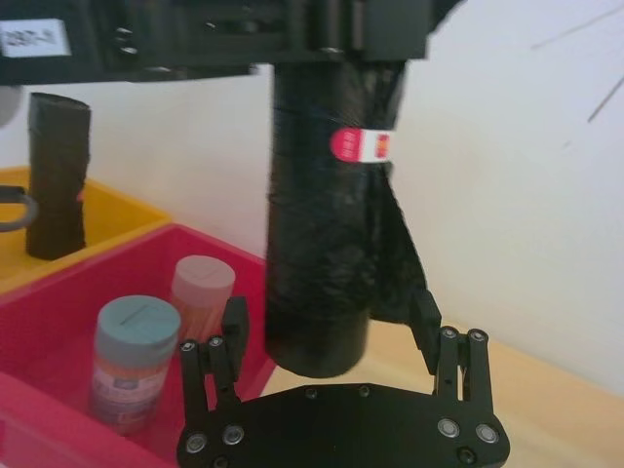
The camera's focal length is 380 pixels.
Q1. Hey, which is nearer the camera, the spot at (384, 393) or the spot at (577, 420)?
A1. spot at (384, 393)

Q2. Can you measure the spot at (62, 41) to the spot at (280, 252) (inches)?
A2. 3.4

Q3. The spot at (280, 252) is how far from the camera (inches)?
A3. 5.2

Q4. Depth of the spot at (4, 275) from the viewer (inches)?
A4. 14.1

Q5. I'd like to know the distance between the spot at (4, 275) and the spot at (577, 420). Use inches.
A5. 22.6

